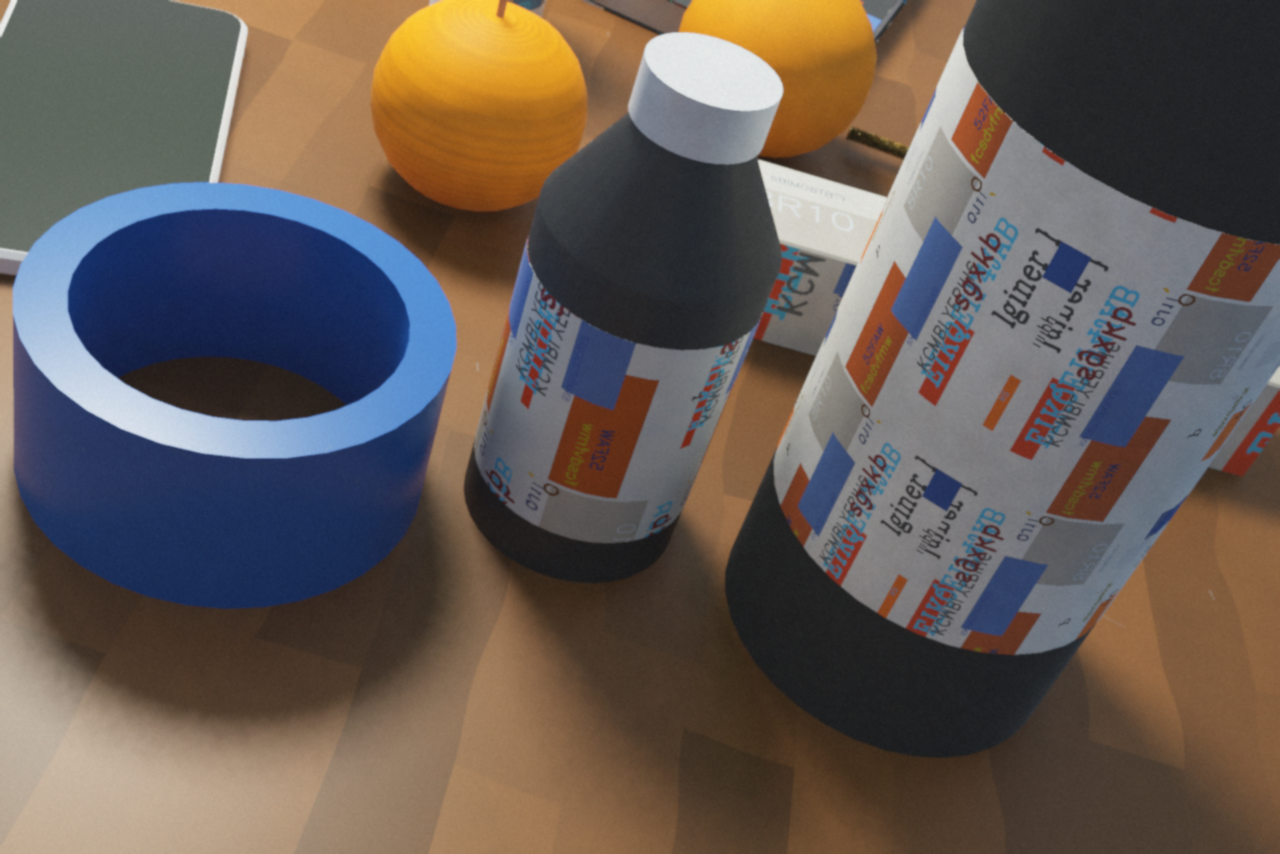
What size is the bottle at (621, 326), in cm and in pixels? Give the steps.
True size ≈ 13.6 cm
Edges: (527, 567), (733, 44)
Size in pixels = √((733 − 527)² + (567 − 44)²) = 562 px
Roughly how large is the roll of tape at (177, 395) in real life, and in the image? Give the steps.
True size ≈ 9.3 cm
Edges: (13, 395), (444, 395)
Size in pixels = 444 − 13 = 431 px
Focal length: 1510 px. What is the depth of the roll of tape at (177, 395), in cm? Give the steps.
Distance from the camera = focal length × true size ÷ size in pixels = 1510 × 9.3 ÷ 431 = 32.6 cm
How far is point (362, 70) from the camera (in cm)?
52.8
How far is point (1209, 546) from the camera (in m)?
0.455
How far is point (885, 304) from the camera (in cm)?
31.2
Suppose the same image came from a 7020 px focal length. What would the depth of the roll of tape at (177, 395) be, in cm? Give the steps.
Distance from the camera = focal length × true size ÷ size in pixels = 7020 × 9.3 ÷ 431 = 151.5 cm
